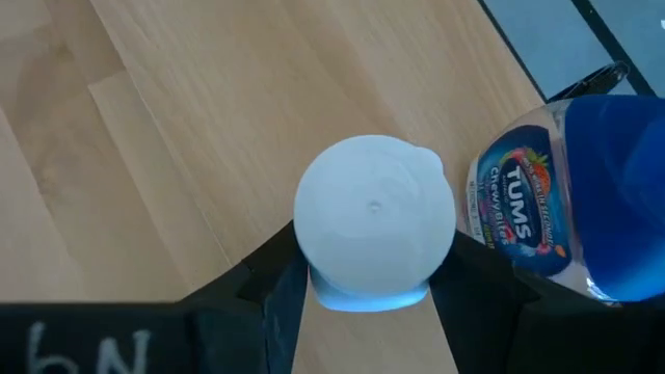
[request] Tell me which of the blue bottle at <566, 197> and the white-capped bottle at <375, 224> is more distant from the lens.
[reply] The blue bottle.
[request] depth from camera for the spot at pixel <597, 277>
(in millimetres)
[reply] Around 108 millimetres.
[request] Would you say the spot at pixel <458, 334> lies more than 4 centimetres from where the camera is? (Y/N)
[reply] Y.
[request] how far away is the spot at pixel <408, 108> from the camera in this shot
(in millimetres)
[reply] Around 180 millimetres.
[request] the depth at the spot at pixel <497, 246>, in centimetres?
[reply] Around 14.7 centimetres.
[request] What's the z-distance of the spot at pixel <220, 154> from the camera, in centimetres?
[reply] Around 15.9 centimetres.
